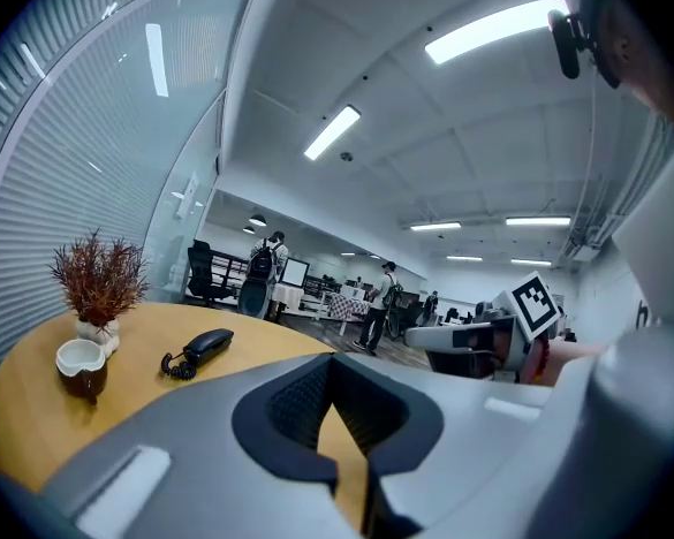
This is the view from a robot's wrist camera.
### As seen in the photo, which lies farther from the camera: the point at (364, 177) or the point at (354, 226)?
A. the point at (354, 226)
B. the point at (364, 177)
A

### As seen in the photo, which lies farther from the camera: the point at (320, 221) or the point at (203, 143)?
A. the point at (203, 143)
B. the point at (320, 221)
B

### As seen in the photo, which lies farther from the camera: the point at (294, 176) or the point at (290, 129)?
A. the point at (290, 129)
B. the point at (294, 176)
B

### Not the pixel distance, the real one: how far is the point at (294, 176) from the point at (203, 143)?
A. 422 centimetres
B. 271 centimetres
B

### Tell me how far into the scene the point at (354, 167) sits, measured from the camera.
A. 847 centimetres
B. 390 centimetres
B

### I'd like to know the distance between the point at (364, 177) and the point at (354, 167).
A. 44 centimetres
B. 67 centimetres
A

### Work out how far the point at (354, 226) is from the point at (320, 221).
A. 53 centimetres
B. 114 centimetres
B

